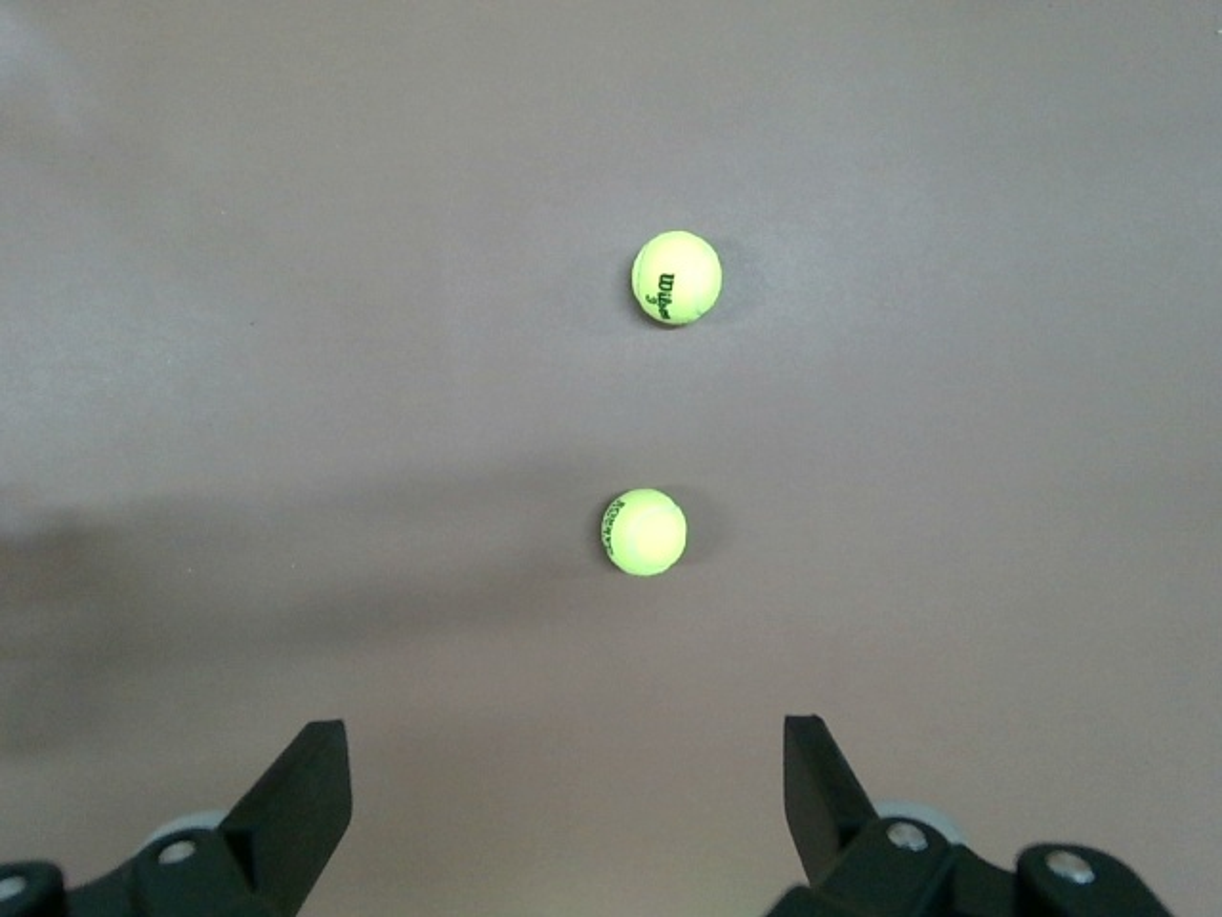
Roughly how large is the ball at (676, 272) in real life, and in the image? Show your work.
Physical size ~ 6.6 cm
Endpoints: (676, 232), (676, 323)
Apparent size = 323 - 232 = 91 px
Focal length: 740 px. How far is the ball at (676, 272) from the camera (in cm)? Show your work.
Distance from the camera = focal length * physical size / apparent size = 740 * 6.6 / 91 = 53.7 cm
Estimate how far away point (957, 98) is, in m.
0.57
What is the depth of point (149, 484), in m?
0.61
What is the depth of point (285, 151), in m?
0.58
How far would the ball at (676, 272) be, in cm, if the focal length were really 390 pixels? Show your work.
Distance from the camera = focal length * physical size / apparent size = 390 * 6.6 / 91 = 28.3 cm
